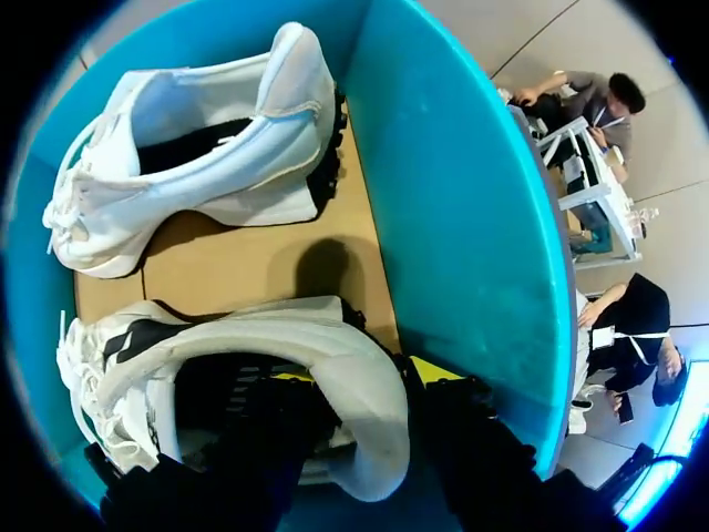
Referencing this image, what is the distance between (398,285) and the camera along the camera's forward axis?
163mm

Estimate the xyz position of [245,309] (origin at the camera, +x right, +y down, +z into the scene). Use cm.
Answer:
(-9.0, 2.7, 15.1)

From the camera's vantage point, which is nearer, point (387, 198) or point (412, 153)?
point (412, 153)

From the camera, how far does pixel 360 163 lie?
0.601 feet

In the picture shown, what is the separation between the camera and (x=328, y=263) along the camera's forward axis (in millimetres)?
170

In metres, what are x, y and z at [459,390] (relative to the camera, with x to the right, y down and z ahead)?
(0.034, 0.044, 0.076)

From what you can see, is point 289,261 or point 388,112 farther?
point 289,261

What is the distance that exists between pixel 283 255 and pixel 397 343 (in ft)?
0.362

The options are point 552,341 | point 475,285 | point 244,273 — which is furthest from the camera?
point 244,273

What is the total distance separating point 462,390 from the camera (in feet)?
0.246

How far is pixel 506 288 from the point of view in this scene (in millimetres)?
70

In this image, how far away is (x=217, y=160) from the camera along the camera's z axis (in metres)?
0.073

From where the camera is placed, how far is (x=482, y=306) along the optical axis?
8.4 cm

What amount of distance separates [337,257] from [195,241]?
0.379ft

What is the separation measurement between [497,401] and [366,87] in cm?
20.8

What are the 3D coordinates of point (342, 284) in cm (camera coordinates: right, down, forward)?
(-2.0, 0.8, 17.2)

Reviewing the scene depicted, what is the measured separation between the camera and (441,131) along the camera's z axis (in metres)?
0.080

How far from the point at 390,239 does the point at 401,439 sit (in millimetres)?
125

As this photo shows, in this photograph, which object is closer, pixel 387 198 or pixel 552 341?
pixel 552 341

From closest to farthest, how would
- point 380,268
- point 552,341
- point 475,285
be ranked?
point 552,341
point 475,285
point 380,268

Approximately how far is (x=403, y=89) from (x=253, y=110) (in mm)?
99

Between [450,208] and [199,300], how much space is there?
0.578ft

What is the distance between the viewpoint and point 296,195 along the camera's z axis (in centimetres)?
14.0
